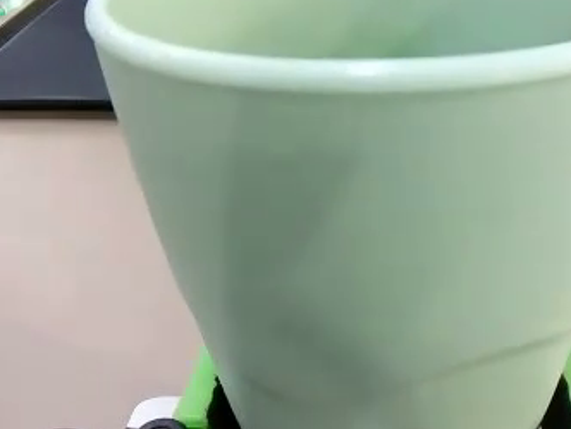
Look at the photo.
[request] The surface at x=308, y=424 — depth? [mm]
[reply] 93 mm.
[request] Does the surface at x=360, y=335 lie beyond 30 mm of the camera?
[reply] yes
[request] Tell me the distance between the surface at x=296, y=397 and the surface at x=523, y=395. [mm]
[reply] Straight line: 35 mm.
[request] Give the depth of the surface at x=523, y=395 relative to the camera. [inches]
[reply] Looks like 3.5 in.
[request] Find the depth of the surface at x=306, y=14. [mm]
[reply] It's 116 mm away.
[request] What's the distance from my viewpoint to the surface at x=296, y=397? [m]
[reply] The camera is 0.088 m from the surface at x=296, y=397.
